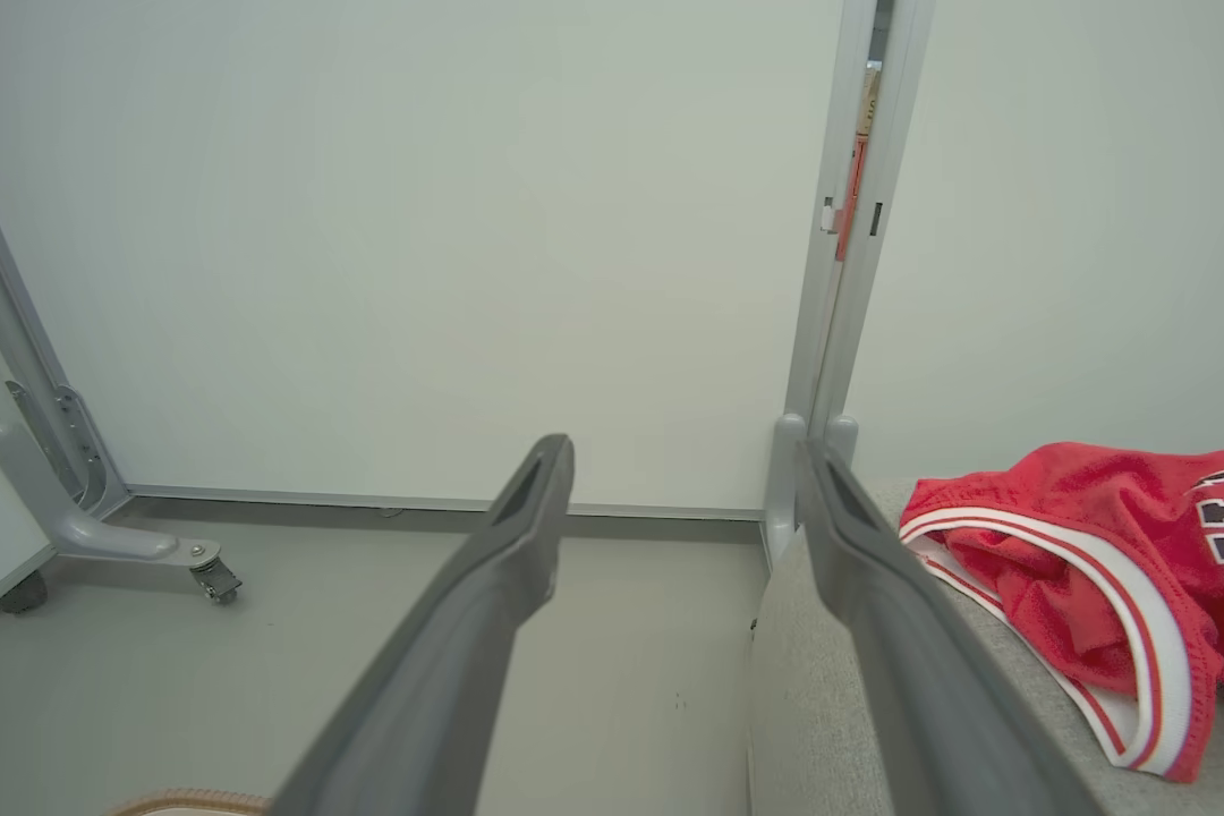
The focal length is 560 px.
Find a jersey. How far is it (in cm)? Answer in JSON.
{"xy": [1128, 545], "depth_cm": 23.5}
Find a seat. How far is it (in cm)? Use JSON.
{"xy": [812, 703], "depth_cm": 31.4}
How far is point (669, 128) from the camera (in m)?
0.56
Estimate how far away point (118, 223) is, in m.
0.61
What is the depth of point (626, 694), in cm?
61.5
